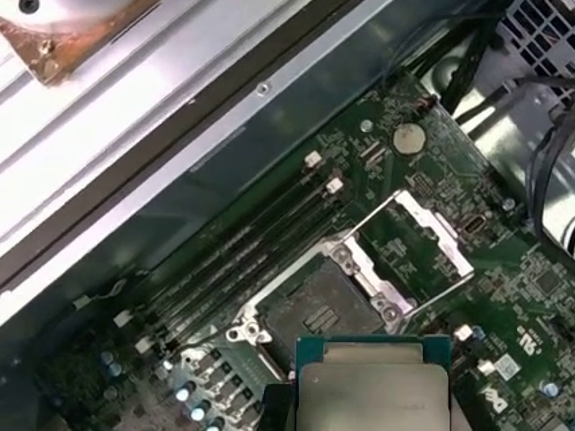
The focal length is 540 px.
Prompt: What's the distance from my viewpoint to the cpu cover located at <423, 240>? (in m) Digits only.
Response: 0.325

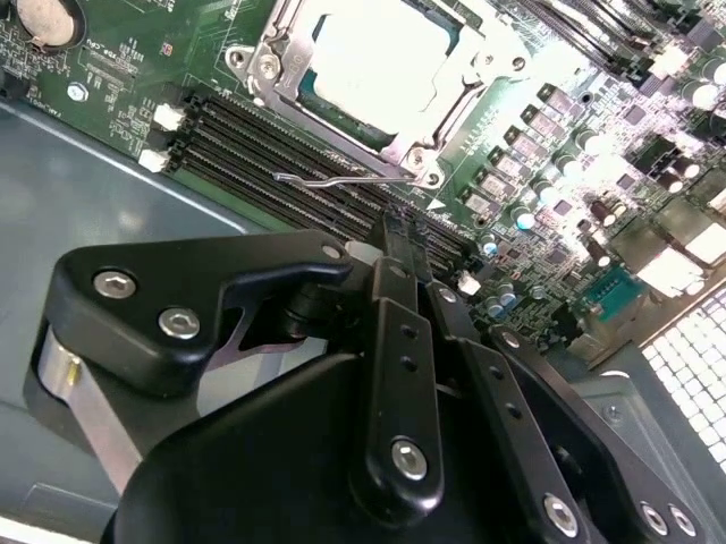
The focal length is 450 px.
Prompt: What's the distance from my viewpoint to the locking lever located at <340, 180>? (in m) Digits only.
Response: 0.198

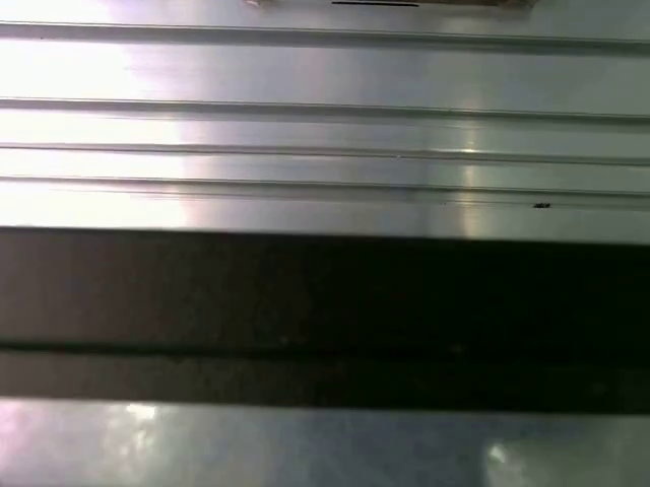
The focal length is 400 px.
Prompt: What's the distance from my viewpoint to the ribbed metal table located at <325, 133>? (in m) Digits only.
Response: 0.210

